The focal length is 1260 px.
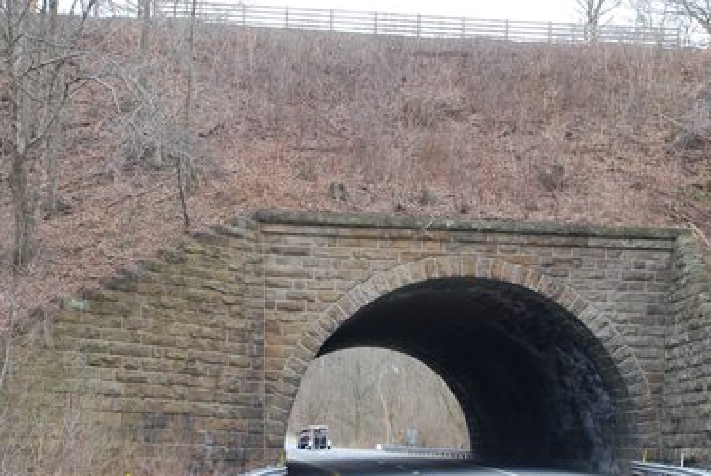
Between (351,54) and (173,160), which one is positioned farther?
(351,54)

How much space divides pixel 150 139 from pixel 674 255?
12228 millimetres

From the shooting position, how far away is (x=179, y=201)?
98.2 ft

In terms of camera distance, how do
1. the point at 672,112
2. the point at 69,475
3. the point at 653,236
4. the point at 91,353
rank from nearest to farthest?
the point at 69,475 < the point at 91,353 < the point at 653,236 < the point at 672,112

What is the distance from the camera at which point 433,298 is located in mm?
31331

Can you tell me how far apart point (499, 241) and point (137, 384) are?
30.1 ft

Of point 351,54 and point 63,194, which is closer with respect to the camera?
point 63,194

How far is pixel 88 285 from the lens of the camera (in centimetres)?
2382

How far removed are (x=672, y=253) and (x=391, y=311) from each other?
778cm

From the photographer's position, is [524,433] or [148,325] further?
[524,433]

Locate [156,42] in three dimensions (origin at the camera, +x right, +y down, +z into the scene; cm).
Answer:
(-634, -621, 4043)

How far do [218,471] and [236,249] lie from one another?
4.88 m

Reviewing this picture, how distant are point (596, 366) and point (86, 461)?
1404 centimetres

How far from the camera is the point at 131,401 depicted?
23.8 metres

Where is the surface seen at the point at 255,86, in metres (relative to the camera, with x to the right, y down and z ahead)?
(-3.01, -4.53, 37.89)

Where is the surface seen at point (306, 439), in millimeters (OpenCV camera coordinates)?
(-2732, 11128, 69150)

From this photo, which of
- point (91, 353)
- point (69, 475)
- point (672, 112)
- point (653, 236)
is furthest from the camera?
point (672, 112)

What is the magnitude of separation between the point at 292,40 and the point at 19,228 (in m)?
17.4

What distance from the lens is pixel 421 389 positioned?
74740 millimetres

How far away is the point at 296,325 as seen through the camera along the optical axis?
27458 millimetres

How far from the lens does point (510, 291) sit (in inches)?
1148

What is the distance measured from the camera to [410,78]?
128 ft

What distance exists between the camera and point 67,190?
31.1m
